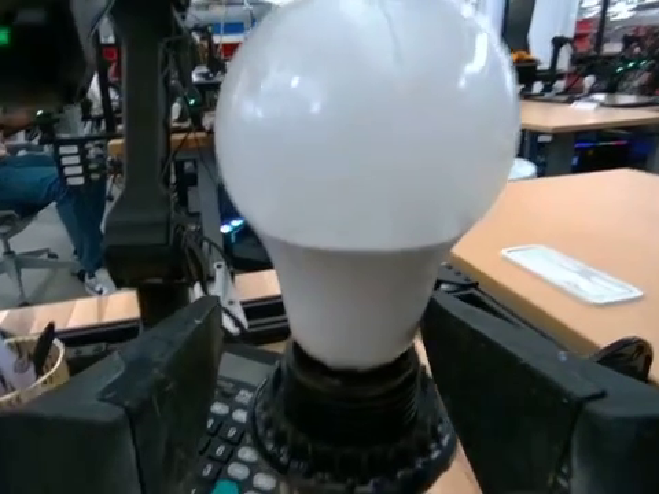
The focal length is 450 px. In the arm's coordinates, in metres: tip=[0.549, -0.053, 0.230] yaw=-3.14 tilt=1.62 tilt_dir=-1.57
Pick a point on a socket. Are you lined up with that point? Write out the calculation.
Socket: pixel (352, 410)
Spot straight below the gripper: below the picture
Error right in the picture: about 0.005 m
Error up in the picture: about -0.017 m (as if seen from straight overhead; perspective puts the point's pixel above the landing spot)
Picture right, in the arm's axes = (cos(yaw), sin(yaw)) = (cos(-3.14), sin(-3.14)) = (-1.000, -0.002)
Picture up, in the arm's axes = (-sin(yaw), cos(yaw)) = (0.002, -1.000)
Move = error right * picture right + error up * picture up = 0.005 * (-1.000, -0.002) + (-0.017) * (0.002, -1.000) = (-0.005, 0.017) m
Goal = tip + move = (0.549, -0.053) + (-0.005, 0.017) = (0.544, -0.036) m
Length of the move = sqrt((-0.005)^2 + 0.017^2) = 0.018 m
Lined up (within 0.02 m)? 0.018 < 0.02, so yes
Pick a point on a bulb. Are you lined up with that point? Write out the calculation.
Bulb: pixel (365, 179)
Spot straight below the gripper: below the picture
Error right in the picture: about 0.006 m
Error up in the picture: about -0.028 m (as if seen from straight overhead; perspective puts the point's pixel above the landing spot)
Picture right, in the arm's axes = (cos(yaw), sin(yaw)) = (cos(-3.14), sin(-3.14)) = (-1.000, -0.002)
Picture up, in the arm's axes = (-sin(yaw), cos(yaw)) = (0.002, -1.000)
Move = error right * picture right + error up * picture up = 0.006 * (-1.000, -0.002) + (-0.028) * (0.002, -1.000) = (-0.006, 0.028) m
Goal = tip + move = (0.549, -0.053) + (-0.006, 0.028) = (0.543, -0.025) m
Length of the move = sqrt((-0.006)^2 + 0.028^2) = 0.029 m
Lined up (within 0.02 m)? 0.029 >= 0.02, so no
